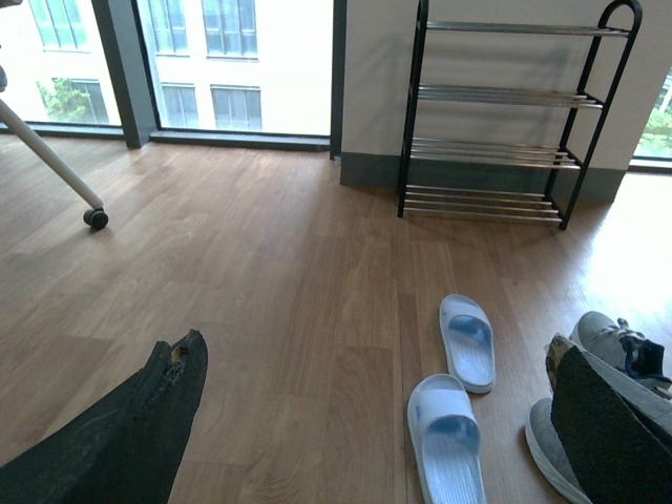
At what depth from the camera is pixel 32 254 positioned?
3.440 ft

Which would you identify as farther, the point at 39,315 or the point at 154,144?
the point at 154,144

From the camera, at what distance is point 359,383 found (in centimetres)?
72.8

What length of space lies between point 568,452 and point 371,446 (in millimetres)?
592

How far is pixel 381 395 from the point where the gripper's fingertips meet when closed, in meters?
0.645

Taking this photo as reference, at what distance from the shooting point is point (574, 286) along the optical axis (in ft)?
3.163

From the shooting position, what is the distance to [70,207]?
1.269m

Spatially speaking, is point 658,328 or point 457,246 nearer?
point 658,328

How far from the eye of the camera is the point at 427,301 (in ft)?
2.992

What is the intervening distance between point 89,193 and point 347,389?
3.021 ft

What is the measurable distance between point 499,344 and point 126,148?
5.332ft

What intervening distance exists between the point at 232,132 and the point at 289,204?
71.1cm

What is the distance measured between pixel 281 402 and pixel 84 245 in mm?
748

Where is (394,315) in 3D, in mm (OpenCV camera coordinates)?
(122, 119, 874)

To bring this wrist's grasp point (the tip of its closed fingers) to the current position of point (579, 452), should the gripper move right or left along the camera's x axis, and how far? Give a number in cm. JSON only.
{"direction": "right", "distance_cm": 4.2}

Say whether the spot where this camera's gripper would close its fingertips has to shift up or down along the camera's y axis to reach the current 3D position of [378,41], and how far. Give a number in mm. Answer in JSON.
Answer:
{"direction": "up", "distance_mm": 625}

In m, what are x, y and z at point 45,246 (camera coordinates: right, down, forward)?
(-0.755, -0.031, 1.083)

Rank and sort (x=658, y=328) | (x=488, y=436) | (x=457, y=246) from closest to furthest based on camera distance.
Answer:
(x=488, y=436)
(x=658, y=328)
(x=457, y=246)

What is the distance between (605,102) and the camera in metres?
1.092

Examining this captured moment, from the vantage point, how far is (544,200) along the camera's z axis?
4.389ft

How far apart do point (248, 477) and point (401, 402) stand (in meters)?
0.266

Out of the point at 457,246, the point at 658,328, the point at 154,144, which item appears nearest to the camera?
the point at 658,328

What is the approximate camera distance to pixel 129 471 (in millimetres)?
70

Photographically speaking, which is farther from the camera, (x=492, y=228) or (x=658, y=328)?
(x=492, y=228)

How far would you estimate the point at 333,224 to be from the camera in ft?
3.938

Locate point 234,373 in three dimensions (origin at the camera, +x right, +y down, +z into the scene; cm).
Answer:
(-17.8, 20.4, 74.0)

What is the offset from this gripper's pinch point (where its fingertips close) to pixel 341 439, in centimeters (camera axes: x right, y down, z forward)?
(0.1, 25.6, 53.8)
